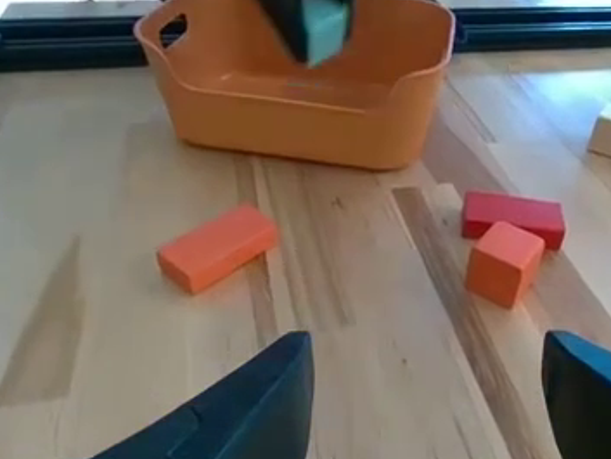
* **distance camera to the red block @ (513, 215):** 0.325 metres
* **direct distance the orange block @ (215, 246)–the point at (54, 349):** 0.090 metres
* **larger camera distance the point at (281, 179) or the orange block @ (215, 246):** The point at (281, 179)
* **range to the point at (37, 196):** 0.378 metres
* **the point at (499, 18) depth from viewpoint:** 0.604 metres
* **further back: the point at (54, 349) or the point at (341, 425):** The point at (54, 349)
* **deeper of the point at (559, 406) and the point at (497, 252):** The point at (497, 252)
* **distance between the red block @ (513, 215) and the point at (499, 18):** 0.367 metres
